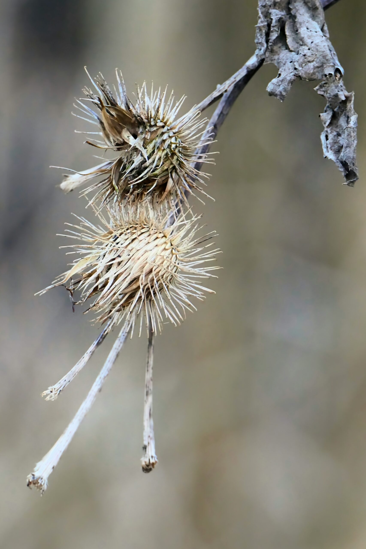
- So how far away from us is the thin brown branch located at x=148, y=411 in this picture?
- 7.1 centimetres or so.
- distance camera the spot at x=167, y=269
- 6.2 centimetres or so.
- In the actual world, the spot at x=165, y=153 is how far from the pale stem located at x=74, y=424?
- About 4.4 centimetres.
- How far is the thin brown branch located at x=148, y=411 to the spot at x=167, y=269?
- About 2.6 centimetres apart.
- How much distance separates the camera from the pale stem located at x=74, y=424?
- Approximately 6.4 centimetres.
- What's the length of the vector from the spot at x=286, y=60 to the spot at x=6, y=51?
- approx 6.7 centimetres
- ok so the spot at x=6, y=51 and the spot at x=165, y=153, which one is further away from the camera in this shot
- the spot at x=6, y=51
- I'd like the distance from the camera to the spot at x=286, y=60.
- About 6.6 centimetres.
